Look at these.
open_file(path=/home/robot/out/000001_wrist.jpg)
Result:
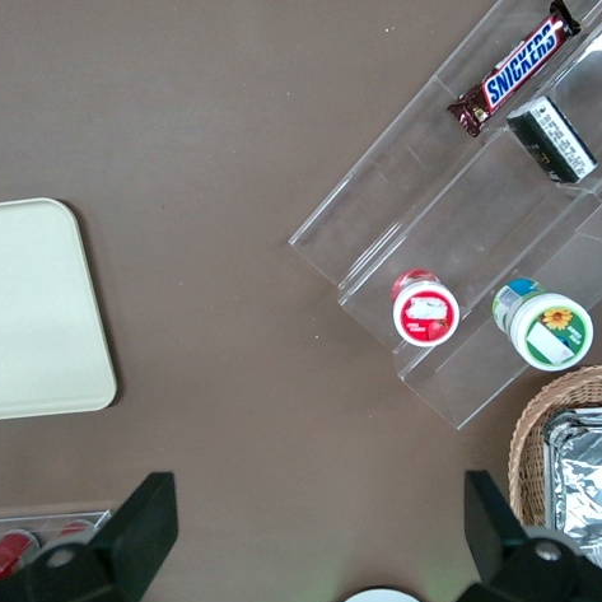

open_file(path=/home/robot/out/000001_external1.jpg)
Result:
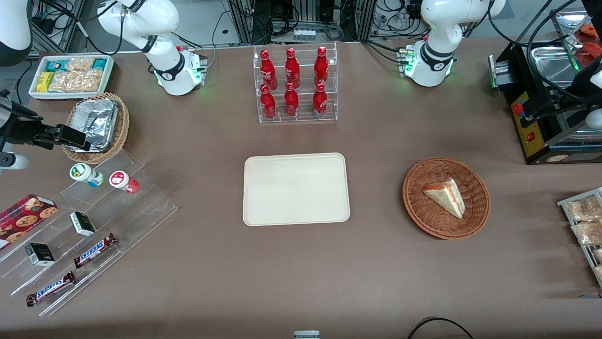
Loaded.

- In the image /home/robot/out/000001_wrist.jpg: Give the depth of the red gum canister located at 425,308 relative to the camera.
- 408 mm
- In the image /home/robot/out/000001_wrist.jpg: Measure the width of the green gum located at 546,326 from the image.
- 52 mm
